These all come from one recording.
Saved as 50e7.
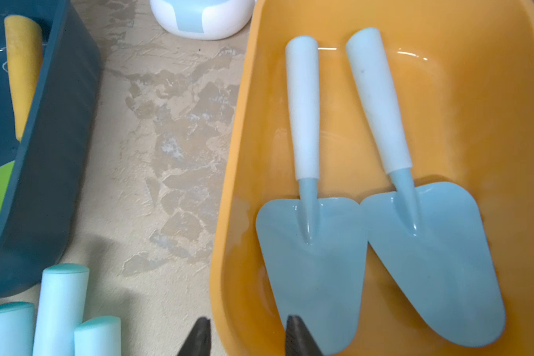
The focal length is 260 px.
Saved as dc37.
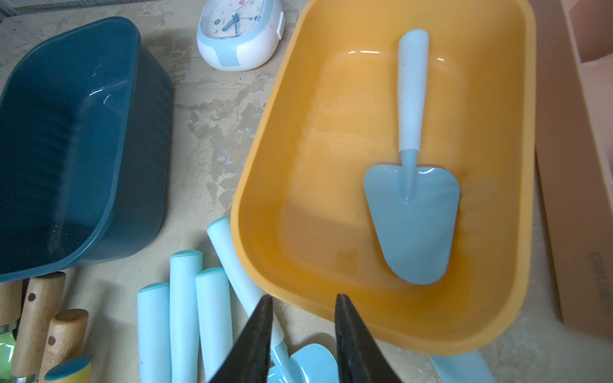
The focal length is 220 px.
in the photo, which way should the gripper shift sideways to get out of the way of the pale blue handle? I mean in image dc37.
Left.
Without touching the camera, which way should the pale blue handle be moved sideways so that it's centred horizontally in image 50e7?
Left.
